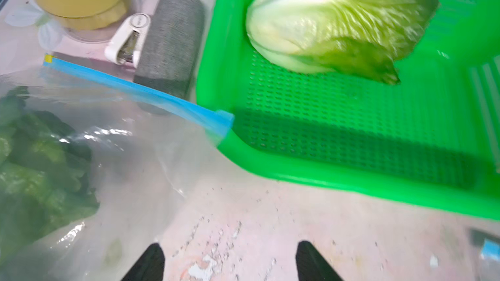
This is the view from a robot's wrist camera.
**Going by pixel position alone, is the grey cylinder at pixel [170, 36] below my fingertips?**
No.

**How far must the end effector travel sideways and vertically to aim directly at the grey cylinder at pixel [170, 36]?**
The offset is 68mm to the left and 55mm up.

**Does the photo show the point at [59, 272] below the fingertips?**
Yes.

